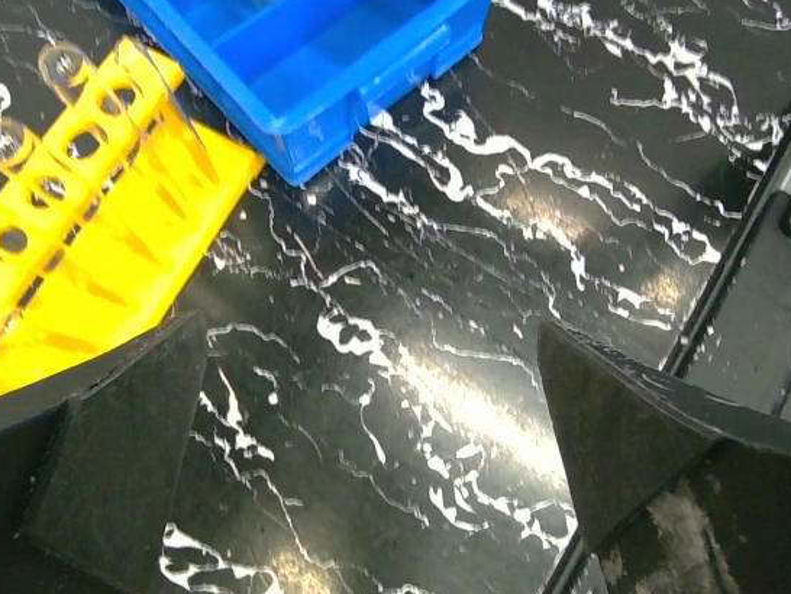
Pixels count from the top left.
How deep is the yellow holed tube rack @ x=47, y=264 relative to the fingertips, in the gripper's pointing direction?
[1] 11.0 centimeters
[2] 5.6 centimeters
1
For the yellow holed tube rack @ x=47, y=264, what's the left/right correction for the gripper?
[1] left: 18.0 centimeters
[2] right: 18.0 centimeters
1
